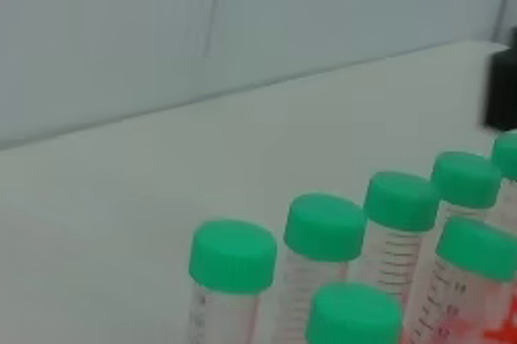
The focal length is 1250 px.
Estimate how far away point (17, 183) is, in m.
0.602
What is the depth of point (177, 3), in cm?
70.8
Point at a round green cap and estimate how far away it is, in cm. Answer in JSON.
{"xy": [355, 320], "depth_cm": 27.6}
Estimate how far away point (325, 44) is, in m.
0.844
